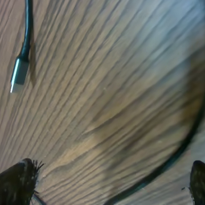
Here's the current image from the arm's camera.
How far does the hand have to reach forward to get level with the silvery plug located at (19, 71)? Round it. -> Close to 4in.
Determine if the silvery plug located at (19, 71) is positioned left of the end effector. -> Yes.
